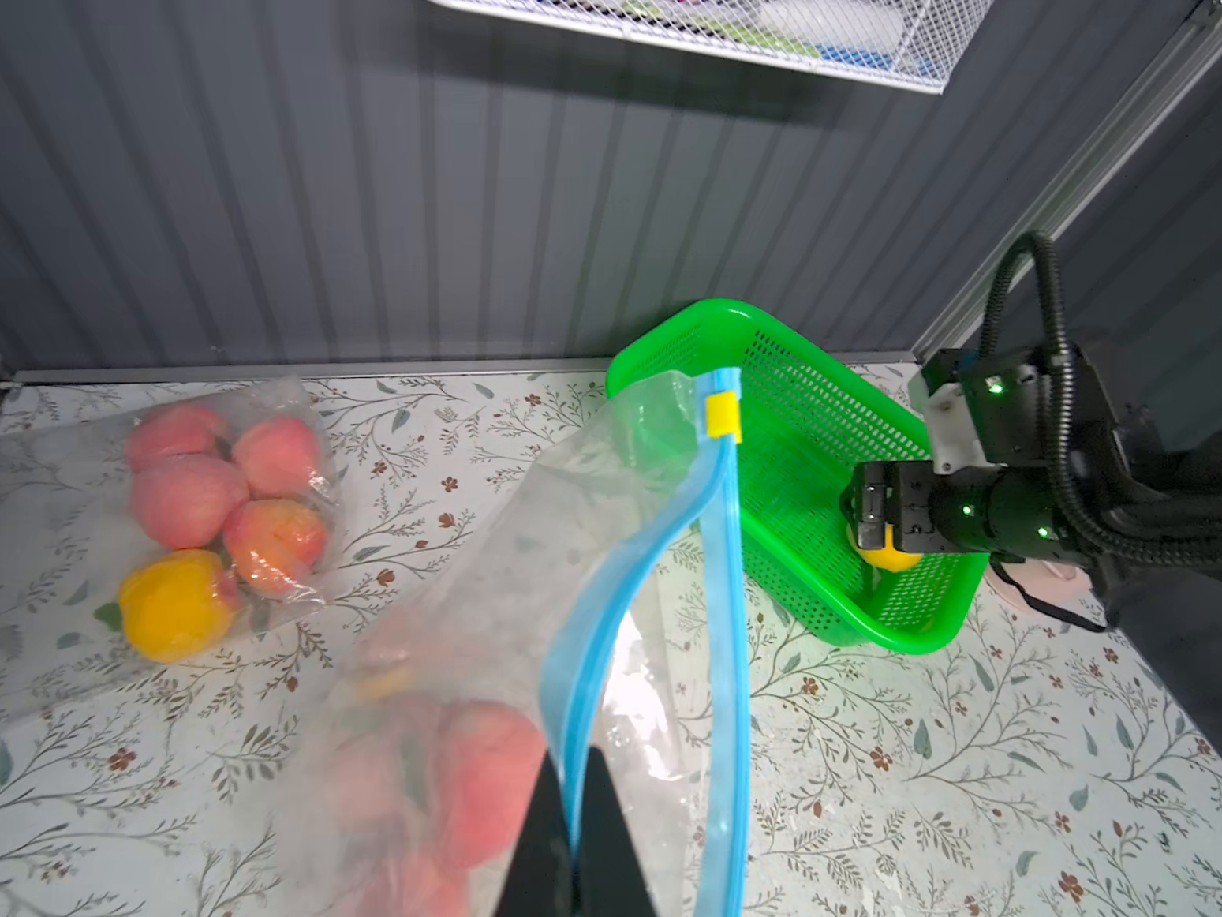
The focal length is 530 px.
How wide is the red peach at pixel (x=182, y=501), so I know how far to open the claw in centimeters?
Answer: Approximately 6.9 centimetres.
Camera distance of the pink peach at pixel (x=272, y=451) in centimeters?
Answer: The depth is 44.4 centimetres.
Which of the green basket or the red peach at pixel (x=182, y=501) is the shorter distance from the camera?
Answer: That's the red peach.
